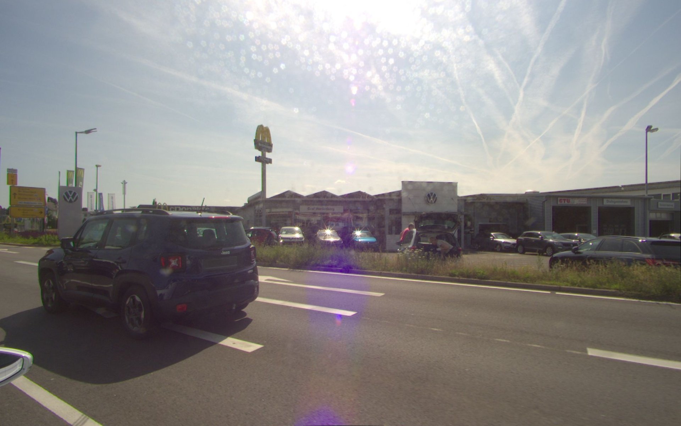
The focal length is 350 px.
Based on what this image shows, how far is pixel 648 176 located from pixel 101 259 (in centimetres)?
3947

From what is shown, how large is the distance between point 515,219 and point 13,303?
109ft

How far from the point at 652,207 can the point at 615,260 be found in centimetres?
3136

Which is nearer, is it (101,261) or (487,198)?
(101,261)

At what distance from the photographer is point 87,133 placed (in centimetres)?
2724

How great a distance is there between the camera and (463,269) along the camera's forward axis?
8.54m

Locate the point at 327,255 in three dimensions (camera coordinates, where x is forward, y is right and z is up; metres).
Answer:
(10.66, -0.42, -1.07)

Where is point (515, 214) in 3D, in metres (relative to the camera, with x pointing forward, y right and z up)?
(31.55, 15.81, 0.43)

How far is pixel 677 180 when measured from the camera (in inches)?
1718

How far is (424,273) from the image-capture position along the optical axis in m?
8.80

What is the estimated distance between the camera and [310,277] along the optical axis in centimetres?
906

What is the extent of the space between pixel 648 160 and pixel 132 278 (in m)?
39.5

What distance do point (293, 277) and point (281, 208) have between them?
769 inches

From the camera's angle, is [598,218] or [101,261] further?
[598,218]

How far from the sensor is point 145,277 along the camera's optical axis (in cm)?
426

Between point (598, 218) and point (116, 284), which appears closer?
point (116, 284)

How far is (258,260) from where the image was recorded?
199 inches

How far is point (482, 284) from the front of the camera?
7.86m

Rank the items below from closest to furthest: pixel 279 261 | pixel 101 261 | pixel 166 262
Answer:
pixel 166 262, pixel 101 261, pixel 279 261

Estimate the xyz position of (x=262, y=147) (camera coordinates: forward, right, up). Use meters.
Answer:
(43.63, -9.85, 8.66)

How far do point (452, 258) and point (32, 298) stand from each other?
9.42m

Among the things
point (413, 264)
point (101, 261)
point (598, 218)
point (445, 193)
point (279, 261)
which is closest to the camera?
point (101, 261)

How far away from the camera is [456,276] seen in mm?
8361
